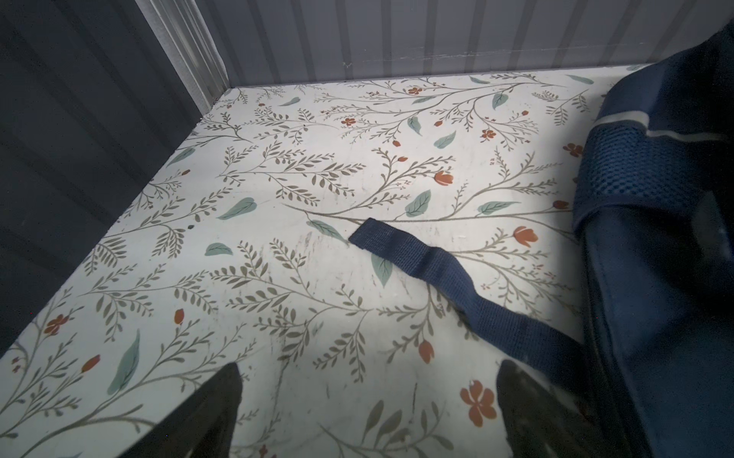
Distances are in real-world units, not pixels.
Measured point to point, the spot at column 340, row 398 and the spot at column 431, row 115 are twenty-five centimetres apart.
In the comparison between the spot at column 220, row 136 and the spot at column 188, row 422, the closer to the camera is the spot at column 188, row 422.
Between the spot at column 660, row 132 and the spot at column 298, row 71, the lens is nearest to the spot at column 660, row 132.
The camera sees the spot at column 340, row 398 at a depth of thirteen centimetres.
